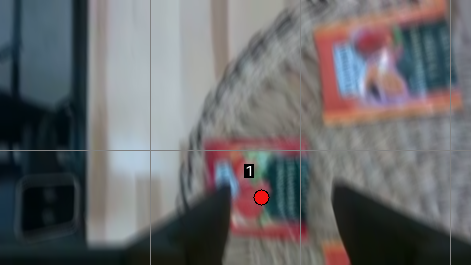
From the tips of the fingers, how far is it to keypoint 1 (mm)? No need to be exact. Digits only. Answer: 68
